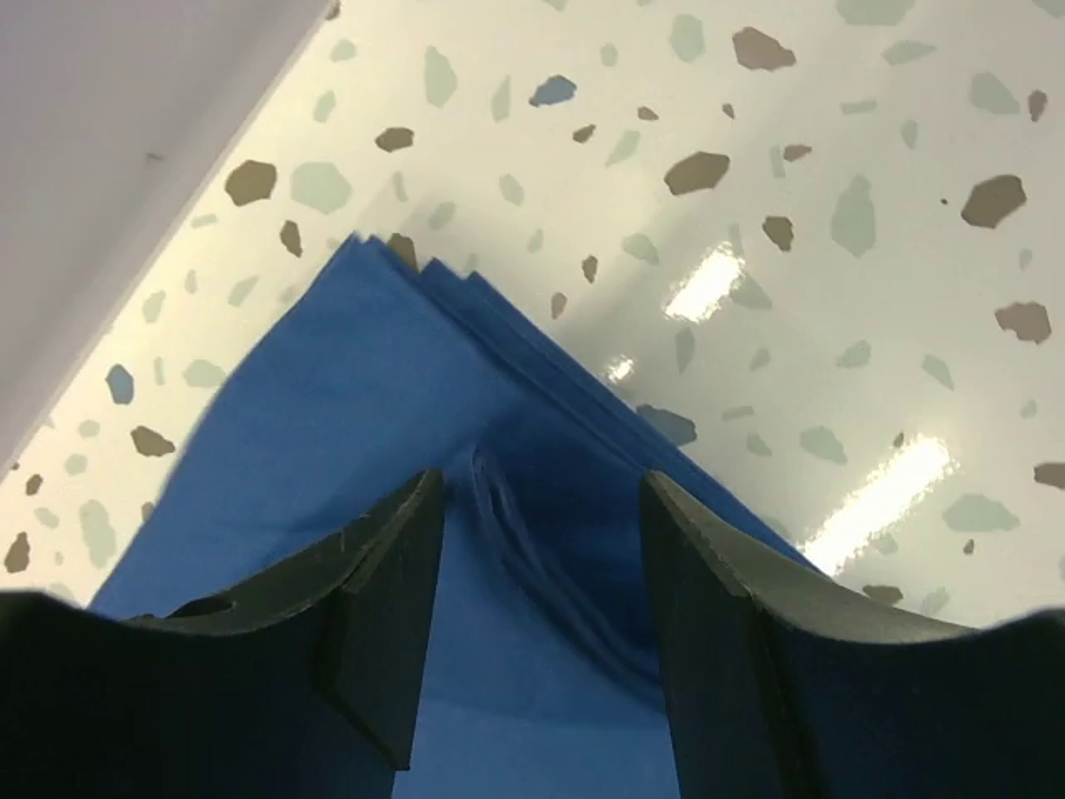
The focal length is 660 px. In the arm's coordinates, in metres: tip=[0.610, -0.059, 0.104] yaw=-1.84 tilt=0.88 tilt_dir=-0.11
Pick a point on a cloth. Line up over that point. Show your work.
Cloth: pixel (333, 433)
Where the gripper would land: (584, 460)
Offset right in the picture ≈ -0.092 m
Offset up in the picture ≈ 0.008 m
Picture right, in the arm's axes = (cos(yaw), sin(yaw)) = (cos(-1.84), sin(-1.84)) = (-0.266, -0.964)
Picture up, in the arm's axes = (-sin(yaw), cos(yaw)) = (0.964, -0.266)
Move = offset right · picture right + offset up · picture up = -0.092 · (-0.266, -0.964) + 0.008 · (0.964, -0.266) = (0.032, 0.087) m
New position = tip + move = (0.610, -0.059) + (0.032, 0.087) = (0.642, 0.028) m
Length of the move = √(0.032² + 0.087²) = 0.093 m
Lined up before moving (within 0.02 m)? 0.093 ≥ 0.02, so no
